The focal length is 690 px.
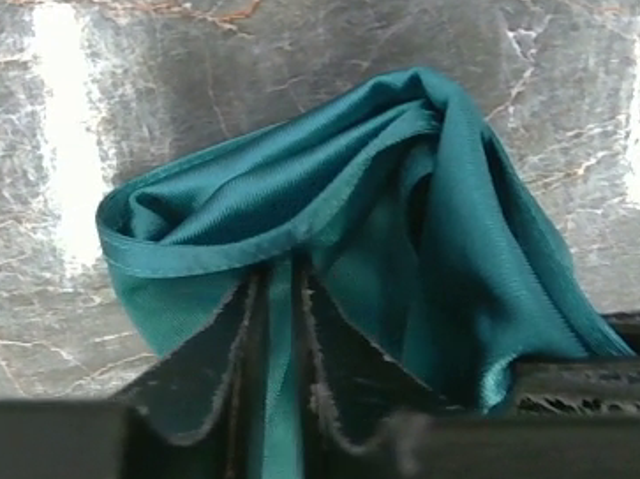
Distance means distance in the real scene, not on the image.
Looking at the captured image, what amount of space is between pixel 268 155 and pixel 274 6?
31 mm

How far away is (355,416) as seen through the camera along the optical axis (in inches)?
3.00

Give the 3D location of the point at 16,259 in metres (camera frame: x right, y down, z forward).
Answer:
(-0.069, 0.005, 0.153)

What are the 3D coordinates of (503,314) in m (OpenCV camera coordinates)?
(0.026, 0.011, 0.102)

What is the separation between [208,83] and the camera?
14.5cm

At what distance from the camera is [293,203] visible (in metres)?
0.138

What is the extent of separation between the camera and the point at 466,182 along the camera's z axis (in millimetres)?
115

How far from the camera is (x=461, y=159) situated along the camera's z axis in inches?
4.65

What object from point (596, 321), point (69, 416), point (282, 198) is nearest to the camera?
point (69, 416)

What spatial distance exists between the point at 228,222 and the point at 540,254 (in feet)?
0.197

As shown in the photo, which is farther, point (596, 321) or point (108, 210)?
point (108, 210)

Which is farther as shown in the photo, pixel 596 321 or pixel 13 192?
pixel 13 192

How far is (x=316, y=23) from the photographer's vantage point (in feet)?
0.470

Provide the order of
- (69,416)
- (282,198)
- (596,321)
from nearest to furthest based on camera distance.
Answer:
(69,416)
(596,321)
(282,198)

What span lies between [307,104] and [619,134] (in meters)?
0.074

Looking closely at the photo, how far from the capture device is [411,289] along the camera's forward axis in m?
0.136

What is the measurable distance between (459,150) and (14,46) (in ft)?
0.298

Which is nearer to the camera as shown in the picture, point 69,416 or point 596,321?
point 69,416

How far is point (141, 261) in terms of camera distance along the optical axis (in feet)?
0.445

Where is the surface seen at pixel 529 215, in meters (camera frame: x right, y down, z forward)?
(0.034, -0.004, 0.113)

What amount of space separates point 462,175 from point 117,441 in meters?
0.092

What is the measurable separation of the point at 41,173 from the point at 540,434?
13.5 cm

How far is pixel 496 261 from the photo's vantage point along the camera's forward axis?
105 mm
